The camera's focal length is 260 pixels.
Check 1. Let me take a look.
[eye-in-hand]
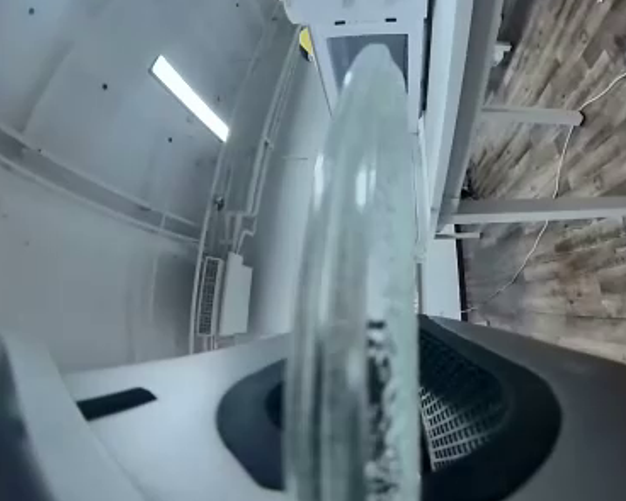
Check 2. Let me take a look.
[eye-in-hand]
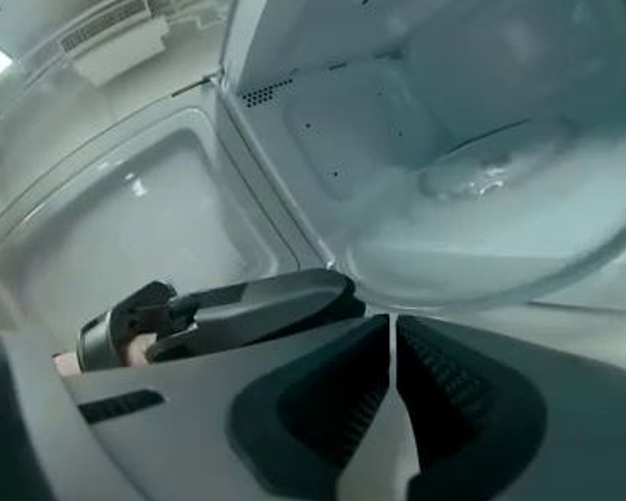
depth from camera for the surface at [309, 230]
approximately 0.27 m

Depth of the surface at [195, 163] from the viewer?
approximately 0.24 m

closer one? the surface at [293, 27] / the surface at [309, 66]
the surface at [293, 27]

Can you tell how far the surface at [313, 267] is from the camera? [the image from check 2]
approximately 0.28 m

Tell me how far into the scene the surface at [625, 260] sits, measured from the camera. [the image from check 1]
approximately 0.48 m

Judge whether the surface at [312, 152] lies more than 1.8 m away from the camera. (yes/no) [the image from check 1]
yes

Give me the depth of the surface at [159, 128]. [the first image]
approximately 2.99 m

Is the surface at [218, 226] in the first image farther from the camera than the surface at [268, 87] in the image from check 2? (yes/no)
yes

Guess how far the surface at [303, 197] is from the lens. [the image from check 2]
approximately 0.26 m

